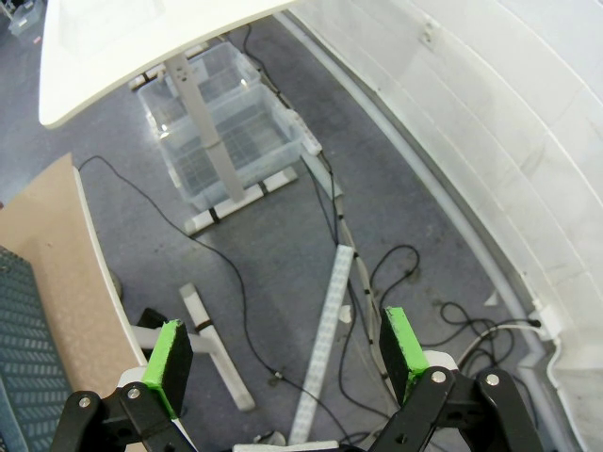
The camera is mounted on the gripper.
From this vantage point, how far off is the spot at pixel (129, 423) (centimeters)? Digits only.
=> 8.2
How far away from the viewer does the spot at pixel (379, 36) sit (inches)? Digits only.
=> 46.0
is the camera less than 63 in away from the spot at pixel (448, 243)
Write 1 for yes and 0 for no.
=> 1
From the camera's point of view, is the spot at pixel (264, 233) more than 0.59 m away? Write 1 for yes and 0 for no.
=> 1
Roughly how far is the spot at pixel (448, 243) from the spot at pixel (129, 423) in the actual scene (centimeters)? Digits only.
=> 133.9
